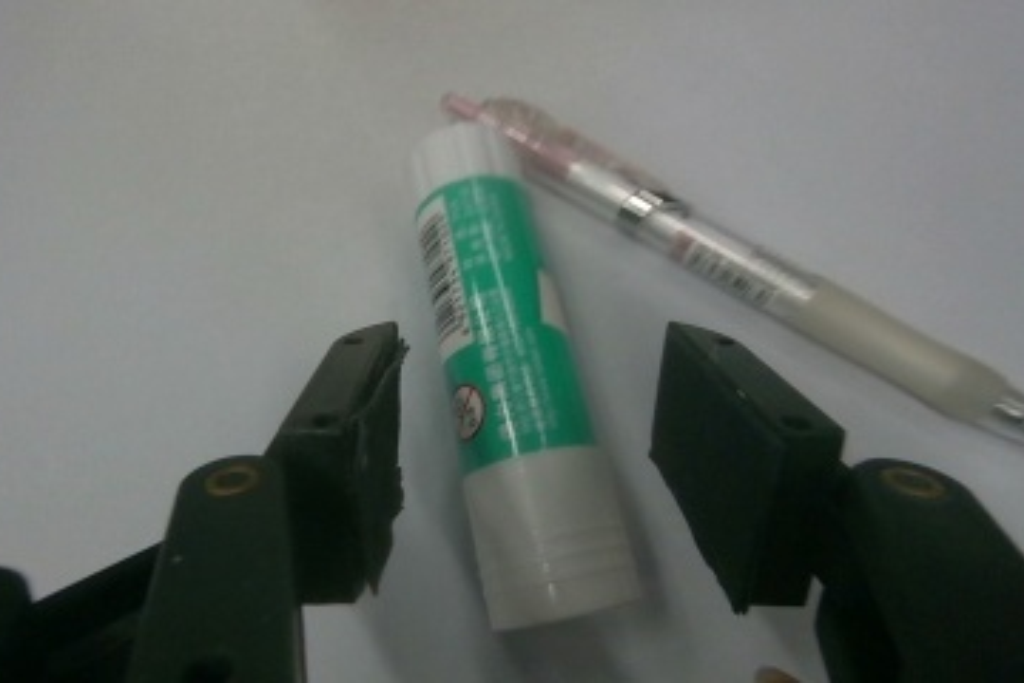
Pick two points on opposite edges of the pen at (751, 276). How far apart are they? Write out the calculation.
Physical span ≈ 1.1 cm
Edge pixels: (740, 297), (767, 250)
Span in pixels = √((767 - 740)² + (297 - 250)²) = 54 px
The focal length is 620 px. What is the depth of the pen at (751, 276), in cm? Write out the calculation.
Distance from the camera = focal length · physical span / span in pixels = 620 · 1.1 / 54 = 12.6 cm
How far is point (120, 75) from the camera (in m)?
0.17
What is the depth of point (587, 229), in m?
0.15
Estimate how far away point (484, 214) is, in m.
0.12
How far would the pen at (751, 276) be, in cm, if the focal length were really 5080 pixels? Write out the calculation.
Distance from the camera = focal length · physical span / span in pixels = 5080 · 1.1 / 54 = 103.5 cm
